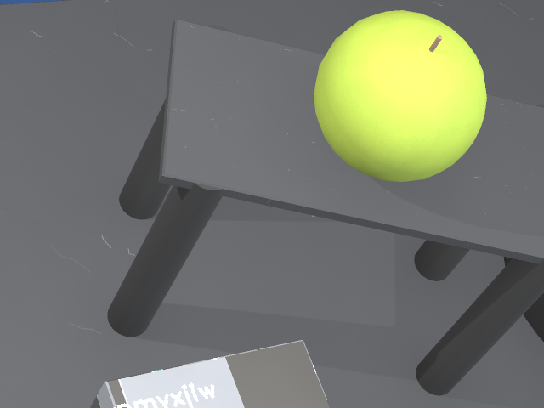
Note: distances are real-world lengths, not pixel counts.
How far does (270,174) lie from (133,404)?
0.153 meters

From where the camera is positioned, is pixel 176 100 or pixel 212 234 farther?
pixel 212 234

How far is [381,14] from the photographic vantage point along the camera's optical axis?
0.803 metres

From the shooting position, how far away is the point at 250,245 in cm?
98.0

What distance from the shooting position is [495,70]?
1.119 metres

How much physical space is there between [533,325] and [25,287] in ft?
1.021

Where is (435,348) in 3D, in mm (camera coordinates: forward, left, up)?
(949, -93, -82)

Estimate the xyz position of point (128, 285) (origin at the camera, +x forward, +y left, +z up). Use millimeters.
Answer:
(887, 76, -43)

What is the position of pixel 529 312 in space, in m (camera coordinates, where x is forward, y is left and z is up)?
(1.013, -0.156, -0.066)

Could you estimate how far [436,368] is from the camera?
94.8 centimetres

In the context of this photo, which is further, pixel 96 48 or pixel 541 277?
pixel 96 48

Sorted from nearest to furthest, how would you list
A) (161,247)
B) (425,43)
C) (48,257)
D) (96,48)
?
(425,43)
(161,247)
(48,257)
(96,48)

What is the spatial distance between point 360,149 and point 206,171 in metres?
0.075

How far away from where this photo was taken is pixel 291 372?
0.747 metres

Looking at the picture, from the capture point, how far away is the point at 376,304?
0.987 metres

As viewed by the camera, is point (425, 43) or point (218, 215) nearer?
point (425, 43)

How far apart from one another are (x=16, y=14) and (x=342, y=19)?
0.219 meters

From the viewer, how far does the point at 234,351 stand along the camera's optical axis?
0.938 m

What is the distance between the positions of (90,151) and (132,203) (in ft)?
0.154

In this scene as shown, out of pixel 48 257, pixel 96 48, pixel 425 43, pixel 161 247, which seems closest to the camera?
pixel 425 43

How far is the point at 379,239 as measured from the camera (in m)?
1.013

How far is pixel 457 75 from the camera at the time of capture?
2.571ft

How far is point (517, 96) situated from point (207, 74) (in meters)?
0.342
